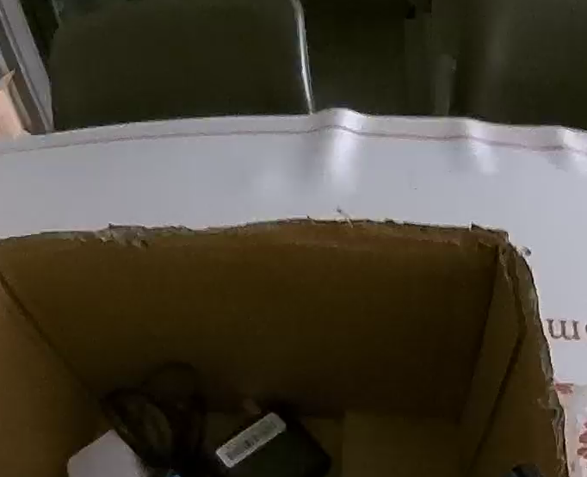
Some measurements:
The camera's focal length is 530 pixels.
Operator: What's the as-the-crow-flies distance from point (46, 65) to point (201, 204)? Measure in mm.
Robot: ~1517 mm
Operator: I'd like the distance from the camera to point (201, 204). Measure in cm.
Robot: ~46.2 cm
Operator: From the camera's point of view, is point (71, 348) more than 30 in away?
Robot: no
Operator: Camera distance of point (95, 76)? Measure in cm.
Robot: ~63.5 cm
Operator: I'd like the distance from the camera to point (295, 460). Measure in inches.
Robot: ~9.7 in
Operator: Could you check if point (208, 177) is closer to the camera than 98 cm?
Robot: yes
